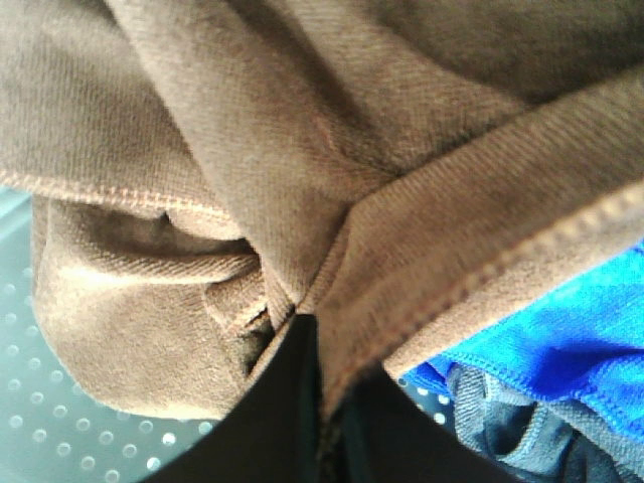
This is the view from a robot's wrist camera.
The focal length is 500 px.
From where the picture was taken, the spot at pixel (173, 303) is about 0.181 metres away.
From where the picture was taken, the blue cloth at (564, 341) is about 0.178 metres away.
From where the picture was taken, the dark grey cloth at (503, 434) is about 0.217 metres away.
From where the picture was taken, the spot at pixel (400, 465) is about 0.062 metres away.
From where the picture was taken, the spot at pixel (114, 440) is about 0.196 metres away.
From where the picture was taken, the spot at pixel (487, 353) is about 0.195 metres away.
